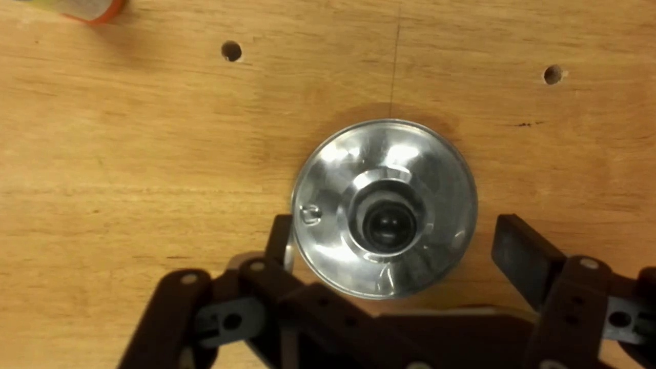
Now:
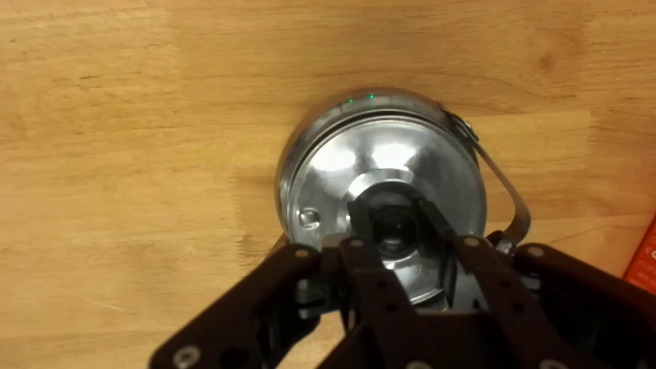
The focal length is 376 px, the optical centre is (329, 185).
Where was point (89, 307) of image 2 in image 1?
out of view
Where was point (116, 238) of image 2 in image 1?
out of view
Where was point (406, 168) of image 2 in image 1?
moved
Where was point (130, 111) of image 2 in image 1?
hidden
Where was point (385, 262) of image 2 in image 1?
moved
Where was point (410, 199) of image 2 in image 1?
moved
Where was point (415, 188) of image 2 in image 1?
moved
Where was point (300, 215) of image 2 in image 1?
moved
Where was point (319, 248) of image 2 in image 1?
moved
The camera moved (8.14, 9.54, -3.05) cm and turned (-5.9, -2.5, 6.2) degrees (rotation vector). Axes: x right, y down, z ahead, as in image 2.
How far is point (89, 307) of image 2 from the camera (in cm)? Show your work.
In image 1: out of view, so can't triangulate
Estimated depth ≈ 29.6 cm
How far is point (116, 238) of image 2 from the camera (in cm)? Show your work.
In image 1: out of view, so can't triangulate
Estimated depth ≈ 27.8 cm
